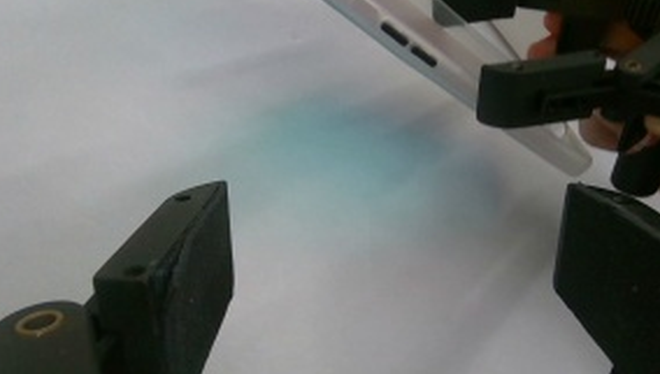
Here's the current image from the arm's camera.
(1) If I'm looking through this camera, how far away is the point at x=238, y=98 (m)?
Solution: The depth is 0.229 meters.
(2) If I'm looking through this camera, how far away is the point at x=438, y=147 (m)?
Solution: The depth is 0.284 meters.
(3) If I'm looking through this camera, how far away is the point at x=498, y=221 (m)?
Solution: The depth is 0.282 meters.
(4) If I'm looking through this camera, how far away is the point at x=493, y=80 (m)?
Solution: The depth is 0.169 meters.
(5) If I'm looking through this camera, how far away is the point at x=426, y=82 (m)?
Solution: The depth is 0.306 meters.
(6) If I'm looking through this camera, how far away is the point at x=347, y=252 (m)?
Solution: The depth is 0.219 meters.
